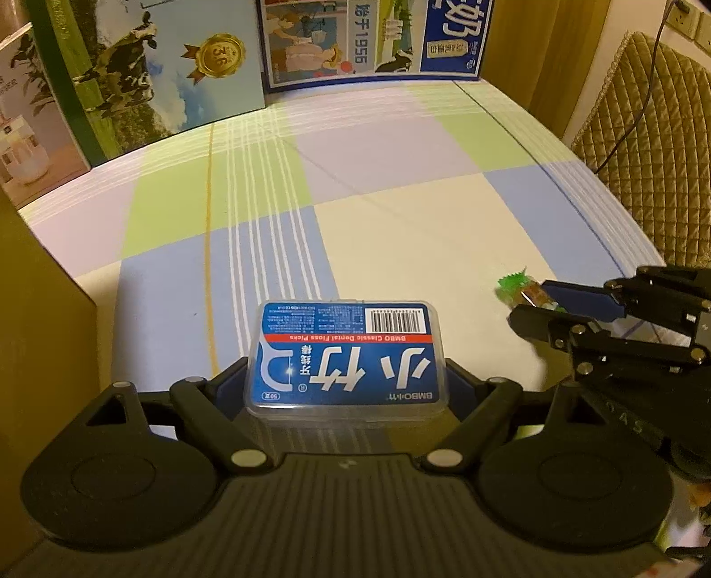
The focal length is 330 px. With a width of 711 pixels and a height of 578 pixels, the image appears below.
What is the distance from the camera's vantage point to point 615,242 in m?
0.227

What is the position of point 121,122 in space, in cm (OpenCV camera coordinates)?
(-22.6, -16.1, 23.6)

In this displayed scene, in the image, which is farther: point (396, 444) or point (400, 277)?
point (400, 277)

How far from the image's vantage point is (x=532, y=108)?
23.10 inches

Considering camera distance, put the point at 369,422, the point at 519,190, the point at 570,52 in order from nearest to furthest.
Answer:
the point at 369,422 → the point at 519,190 → the point at 570,52

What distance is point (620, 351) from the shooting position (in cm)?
10.4

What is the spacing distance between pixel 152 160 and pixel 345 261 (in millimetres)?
219

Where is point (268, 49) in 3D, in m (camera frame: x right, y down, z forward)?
(-0.090, -0.250, 0.276)

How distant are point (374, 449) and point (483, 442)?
0.303 feet

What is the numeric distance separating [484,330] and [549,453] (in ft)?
0.431

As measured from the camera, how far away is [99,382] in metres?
0.150

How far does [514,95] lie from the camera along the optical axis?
0.541m

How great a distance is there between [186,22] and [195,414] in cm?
30.4

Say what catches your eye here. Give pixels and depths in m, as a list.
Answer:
- floss pick box (347,356): 0.133 m

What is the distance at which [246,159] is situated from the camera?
0.837 ft

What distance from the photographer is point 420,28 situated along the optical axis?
294 millimetres

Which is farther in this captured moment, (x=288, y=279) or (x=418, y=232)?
(x=418, y=232)

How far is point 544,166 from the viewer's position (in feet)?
0.895
